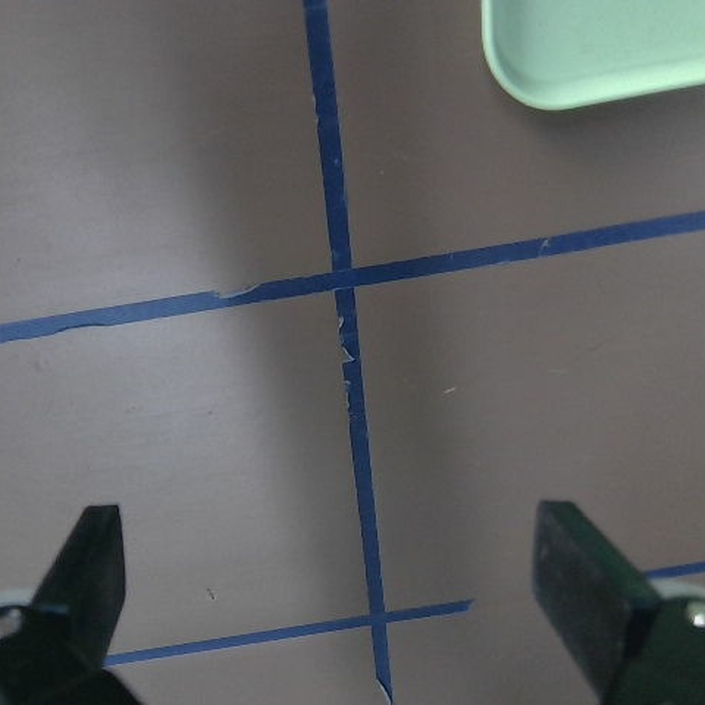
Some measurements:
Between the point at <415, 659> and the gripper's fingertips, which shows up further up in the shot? the gripper's fingertips
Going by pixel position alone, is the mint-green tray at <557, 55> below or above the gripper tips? above
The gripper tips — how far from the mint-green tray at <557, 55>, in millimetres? 244
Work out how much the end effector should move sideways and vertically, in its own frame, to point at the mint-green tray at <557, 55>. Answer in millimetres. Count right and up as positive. 106, 135
